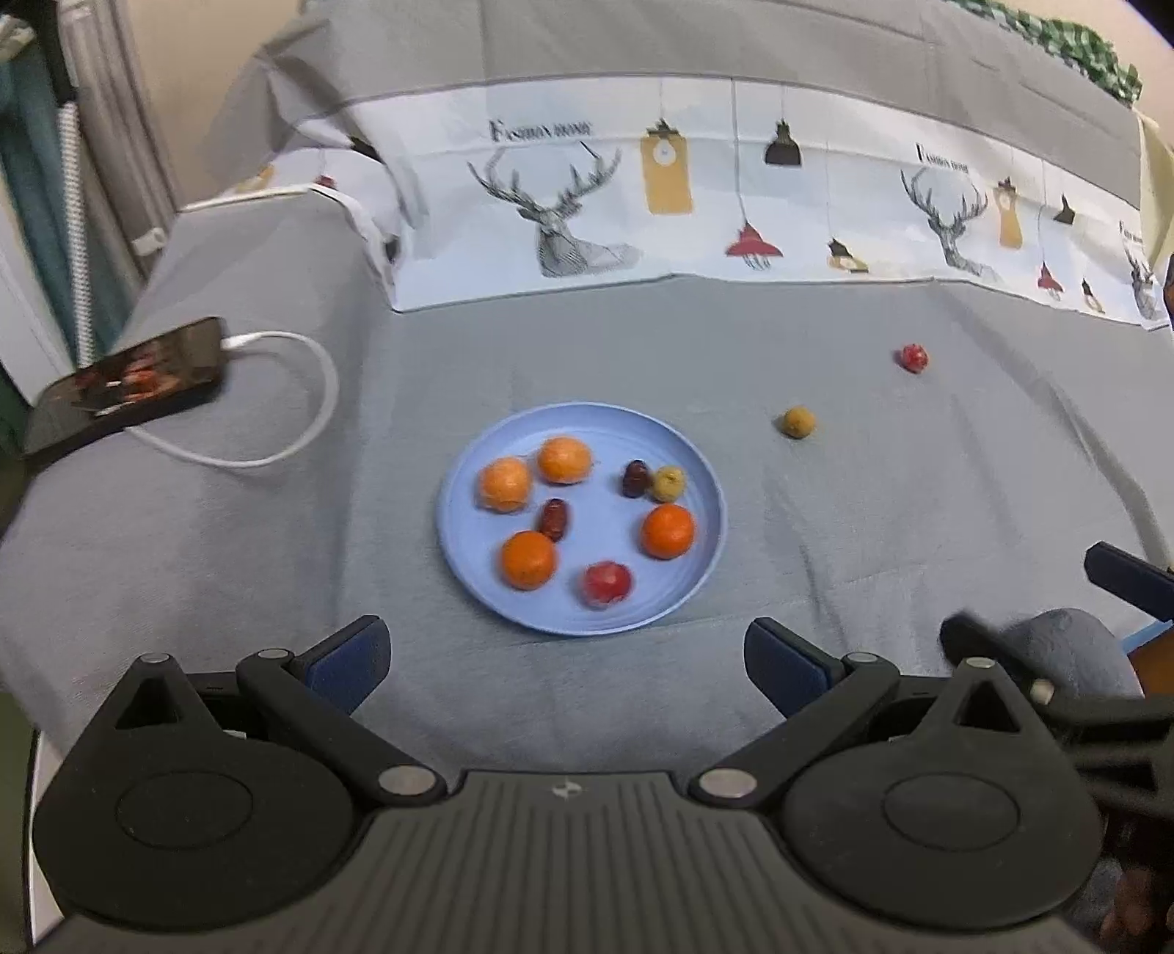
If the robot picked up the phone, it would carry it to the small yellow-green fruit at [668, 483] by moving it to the right in the frame.
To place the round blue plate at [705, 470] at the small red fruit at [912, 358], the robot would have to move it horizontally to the right in the image.
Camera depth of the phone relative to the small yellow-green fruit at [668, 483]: closer.
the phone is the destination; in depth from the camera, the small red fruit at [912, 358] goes closer
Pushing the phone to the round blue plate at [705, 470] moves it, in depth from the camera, farther
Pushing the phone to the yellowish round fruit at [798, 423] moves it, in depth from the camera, farther
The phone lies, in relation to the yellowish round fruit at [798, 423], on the left side of it in the image.
